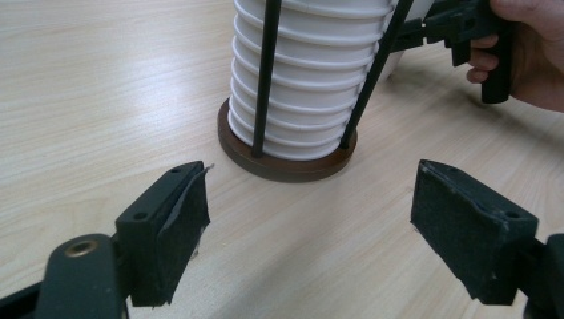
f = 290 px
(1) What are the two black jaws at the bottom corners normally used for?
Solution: Gripping and picking up objects.
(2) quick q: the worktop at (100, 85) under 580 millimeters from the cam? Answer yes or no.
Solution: yes
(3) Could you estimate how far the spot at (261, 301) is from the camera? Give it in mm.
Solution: 139 millimeters
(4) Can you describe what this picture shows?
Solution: A white ribbed cylinder with black rods and a dark brown round base stands on a light wood-grain surface between two black gripper jaws, while a hand holds a black device at the upper right.
